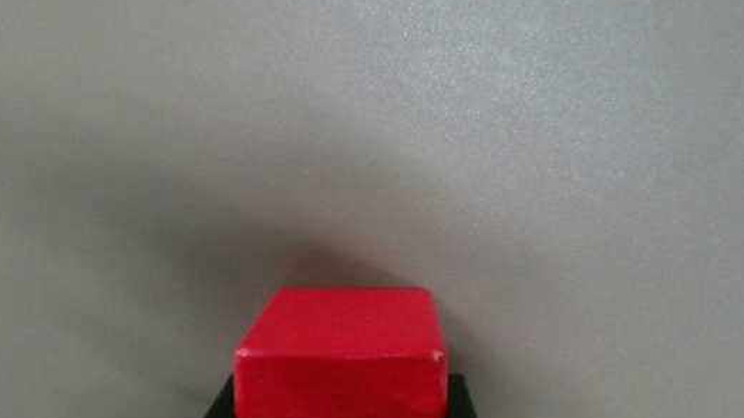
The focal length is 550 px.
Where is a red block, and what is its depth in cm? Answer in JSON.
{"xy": [340, 370], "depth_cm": 12.4}
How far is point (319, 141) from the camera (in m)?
0.150
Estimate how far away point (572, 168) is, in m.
0.150
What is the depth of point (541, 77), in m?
0.146
